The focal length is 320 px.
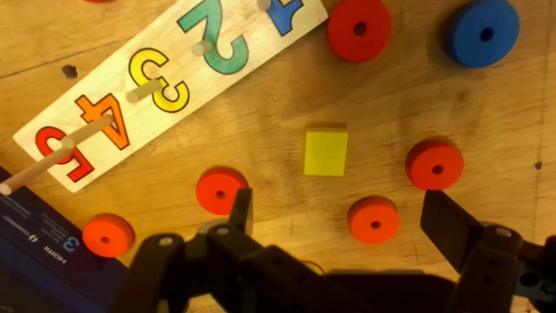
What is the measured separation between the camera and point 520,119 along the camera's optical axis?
211mm

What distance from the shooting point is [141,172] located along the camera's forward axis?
0.784 feet

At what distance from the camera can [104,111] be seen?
0.205 meters

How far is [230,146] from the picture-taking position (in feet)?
0.743

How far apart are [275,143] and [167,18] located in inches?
3.99

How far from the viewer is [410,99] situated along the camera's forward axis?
20.7 cm

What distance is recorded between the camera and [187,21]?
18.0 centimetres

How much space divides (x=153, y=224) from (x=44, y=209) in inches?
3.22

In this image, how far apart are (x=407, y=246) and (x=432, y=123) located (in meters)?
0.106

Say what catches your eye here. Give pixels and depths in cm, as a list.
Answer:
- number board [182, 65]: 19.1 cm

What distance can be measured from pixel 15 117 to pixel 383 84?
252 mm

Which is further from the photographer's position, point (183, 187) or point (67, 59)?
point (183, 187)

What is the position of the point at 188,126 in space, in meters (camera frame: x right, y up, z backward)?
(-0.063, 0.022, -0.221)

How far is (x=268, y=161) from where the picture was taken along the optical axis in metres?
0.231

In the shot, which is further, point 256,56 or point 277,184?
point 277,184

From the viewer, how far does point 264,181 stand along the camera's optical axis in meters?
0.238

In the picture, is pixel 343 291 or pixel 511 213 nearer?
pixel 343 291

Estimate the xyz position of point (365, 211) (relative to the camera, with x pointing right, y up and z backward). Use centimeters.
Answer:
(6.3, -4.0, -23.5)
